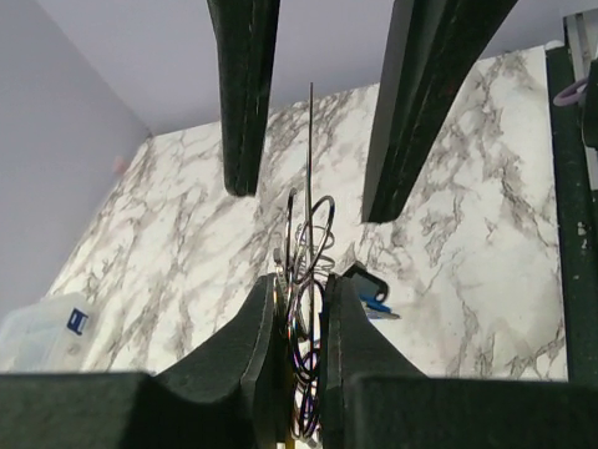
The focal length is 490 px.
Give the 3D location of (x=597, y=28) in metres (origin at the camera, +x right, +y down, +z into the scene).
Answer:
(0.367, -0.242, 0.574)

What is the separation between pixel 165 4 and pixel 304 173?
1.134 ft

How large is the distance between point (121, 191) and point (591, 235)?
72.4cm

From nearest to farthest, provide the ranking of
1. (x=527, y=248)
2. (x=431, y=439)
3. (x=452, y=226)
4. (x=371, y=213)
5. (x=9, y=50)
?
1. (x=431, y=439)
2. (x=371, y=213)
3. (x=527, y=248)
4. (x=452, y=226)
5. (x=9, y=50)

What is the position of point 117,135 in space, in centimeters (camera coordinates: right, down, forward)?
(-33.0, -16.3, 91.3)

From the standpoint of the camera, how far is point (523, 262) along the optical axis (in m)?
0.43

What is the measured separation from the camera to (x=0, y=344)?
65.5 centimetres

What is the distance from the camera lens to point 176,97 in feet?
2.91

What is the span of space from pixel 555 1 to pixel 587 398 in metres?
0.70

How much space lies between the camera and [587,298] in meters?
0.39

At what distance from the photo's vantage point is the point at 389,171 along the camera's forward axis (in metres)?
0.11

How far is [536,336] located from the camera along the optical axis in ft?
1.25

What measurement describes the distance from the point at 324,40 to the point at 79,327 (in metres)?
0.51

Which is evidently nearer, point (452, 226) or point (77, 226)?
point (452, 226)

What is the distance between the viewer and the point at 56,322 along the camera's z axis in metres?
0.62

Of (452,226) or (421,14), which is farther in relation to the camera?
(452,226)

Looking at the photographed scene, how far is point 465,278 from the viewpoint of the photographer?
1.457ft

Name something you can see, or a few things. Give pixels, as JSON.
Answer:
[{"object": "blue-headed key", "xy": [365, 288]}, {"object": "keyring", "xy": [309, 228]}]
